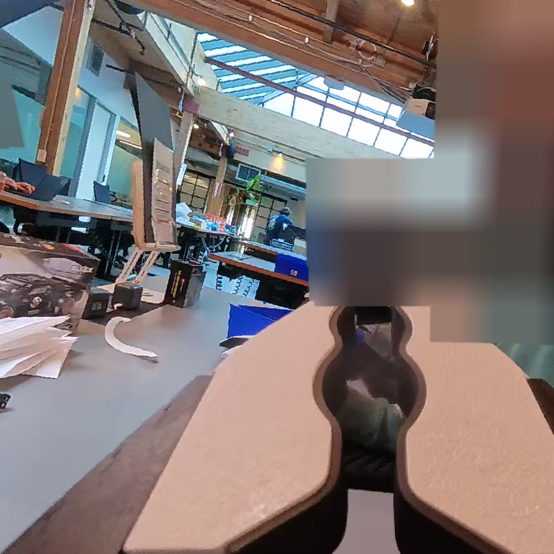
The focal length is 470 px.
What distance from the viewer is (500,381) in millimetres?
84

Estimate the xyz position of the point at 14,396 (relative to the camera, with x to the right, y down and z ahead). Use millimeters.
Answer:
(-287, 147, 604)

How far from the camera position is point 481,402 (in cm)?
7.9

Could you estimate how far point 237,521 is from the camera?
65mm

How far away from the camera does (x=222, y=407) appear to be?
8.8 centimetres

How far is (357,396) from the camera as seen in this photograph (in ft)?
2.163

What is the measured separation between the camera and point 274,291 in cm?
329.9

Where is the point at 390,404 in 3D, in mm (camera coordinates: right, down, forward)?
(175, 197, 671)

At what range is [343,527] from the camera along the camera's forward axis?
2.92 inches

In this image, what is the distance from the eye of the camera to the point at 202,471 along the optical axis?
75 mm

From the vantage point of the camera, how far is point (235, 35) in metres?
5.519

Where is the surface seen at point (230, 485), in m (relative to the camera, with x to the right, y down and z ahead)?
(-0.006, 0.033, 0.072)
